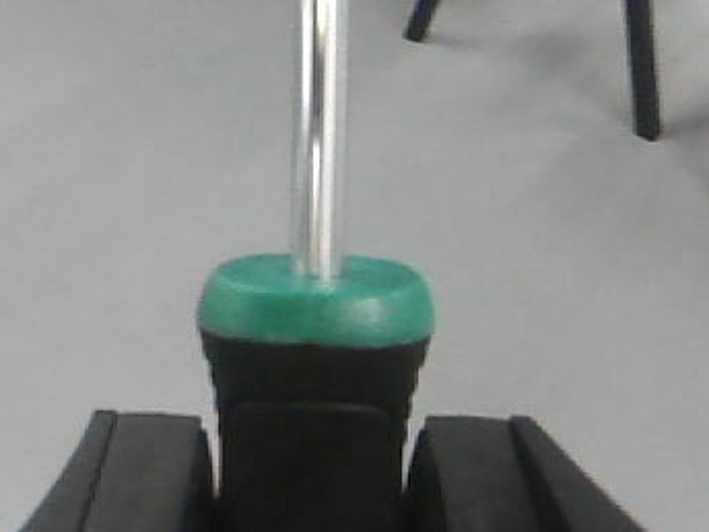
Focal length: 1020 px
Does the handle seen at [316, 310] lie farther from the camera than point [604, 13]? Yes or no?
No.
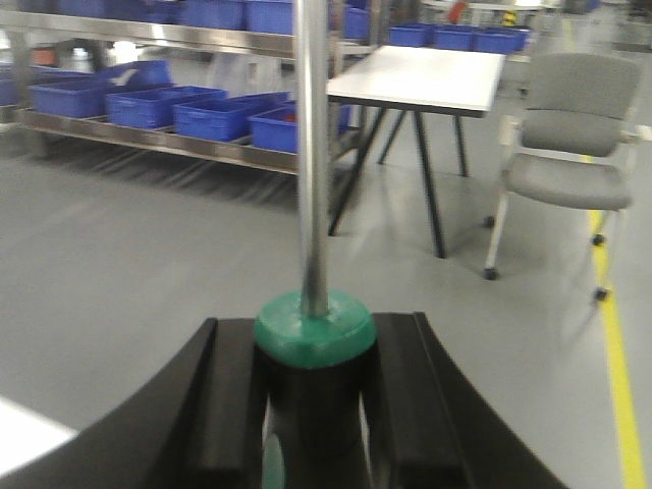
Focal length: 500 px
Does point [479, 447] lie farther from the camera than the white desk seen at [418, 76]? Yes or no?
No.
